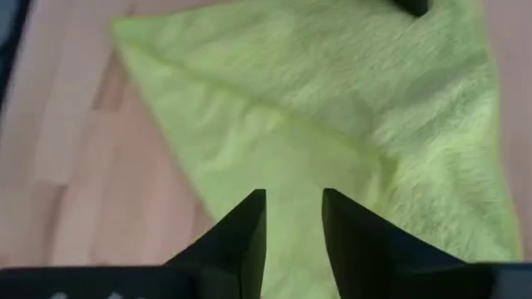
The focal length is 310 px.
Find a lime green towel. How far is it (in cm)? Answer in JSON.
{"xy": [314, 92], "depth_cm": 23.1}
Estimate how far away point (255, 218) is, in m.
0.081
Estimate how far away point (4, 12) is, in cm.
31.1
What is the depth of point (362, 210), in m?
0.086
